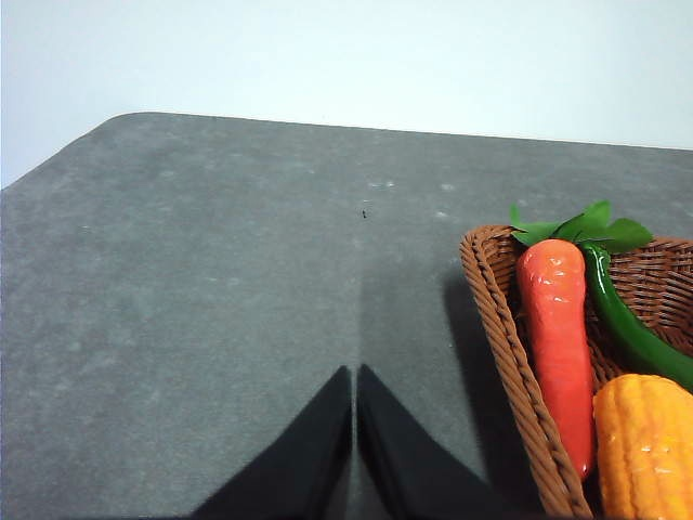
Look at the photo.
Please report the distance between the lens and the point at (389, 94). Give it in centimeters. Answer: 70.3 cm
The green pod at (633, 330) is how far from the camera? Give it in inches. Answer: 11.8 in
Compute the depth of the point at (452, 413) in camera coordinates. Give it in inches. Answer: 11.0 in
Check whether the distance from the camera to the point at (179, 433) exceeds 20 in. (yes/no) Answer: No
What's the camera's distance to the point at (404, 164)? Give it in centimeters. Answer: 62.2 cm
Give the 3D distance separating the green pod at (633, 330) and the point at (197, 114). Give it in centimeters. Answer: 63.1 cm
